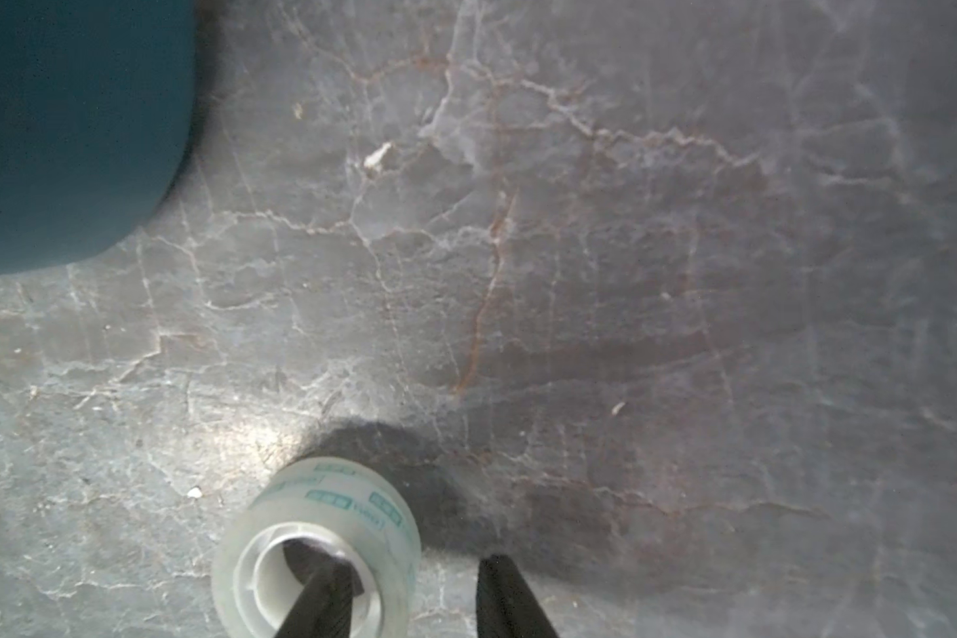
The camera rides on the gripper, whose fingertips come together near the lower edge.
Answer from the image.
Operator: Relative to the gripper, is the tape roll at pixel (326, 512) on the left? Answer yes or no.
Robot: Yes
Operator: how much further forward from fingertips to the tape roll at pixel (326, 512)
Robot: 0.007 meters along the approach axis.
